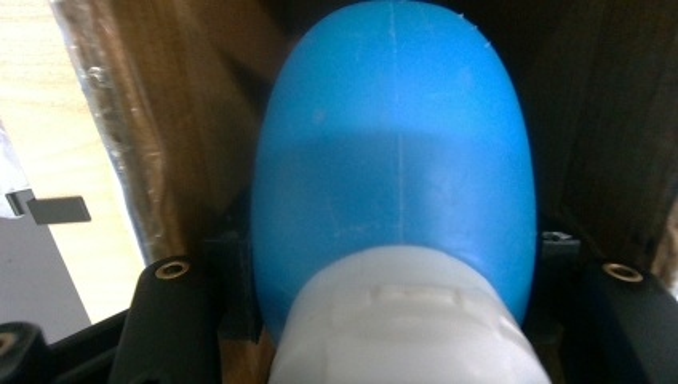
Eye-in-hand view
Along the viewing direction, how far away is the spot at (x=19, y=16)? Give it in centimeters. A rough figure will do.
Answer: ~22 cm.
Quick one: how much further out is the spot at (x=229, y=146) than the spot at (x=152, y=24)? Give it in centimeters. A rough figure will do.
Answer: ~2 cm.
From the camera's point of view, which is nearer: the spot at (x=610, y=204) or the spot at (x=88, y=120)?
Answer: The spot at (x=610, y=204).
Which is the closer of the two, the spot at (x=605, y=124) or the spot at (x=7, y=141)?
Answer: The spot at (x=605, y=124).
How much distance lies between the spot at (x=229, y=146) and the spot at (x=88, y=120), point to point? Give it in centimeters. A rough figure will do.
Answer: ~22 cm.
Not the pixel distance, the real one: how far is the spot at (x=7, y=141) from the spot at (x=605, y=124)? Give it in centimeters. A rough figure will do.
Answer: ~35 cm.
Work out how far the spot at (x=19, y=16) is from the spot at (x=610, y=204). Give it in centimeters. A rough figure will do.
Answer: ~31 cm.
